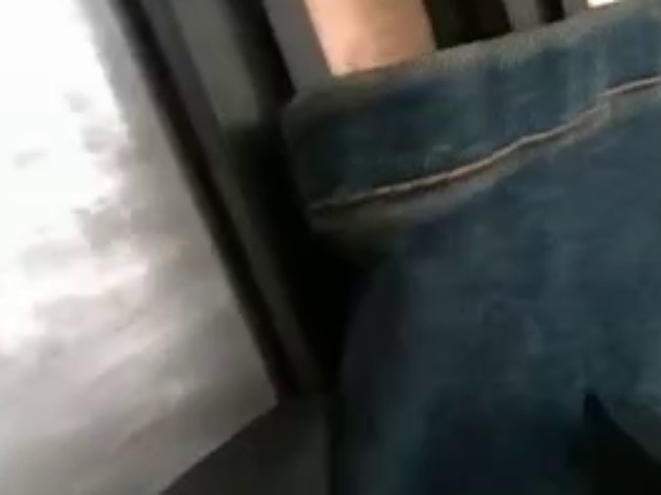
In this picture, how far from the camera is the trouser leg at pixel [448, 435] in mm? A rough figure will do. Just the number.
106
Let me know whether the hem at pixel [624, 61] is farther from the camera than 60 mm.
Yes
The spot at [388, 428] — depth in mm? A rough figure will do. Just the number.
104
What's the distance from my viewpoint to the spot at [498, 325] in mm? A rough figure will do. Just the number.
105
From where this photo was taken, how far away is the spot at [571, 315] in mm? A rough figure will do. Just the number.
109
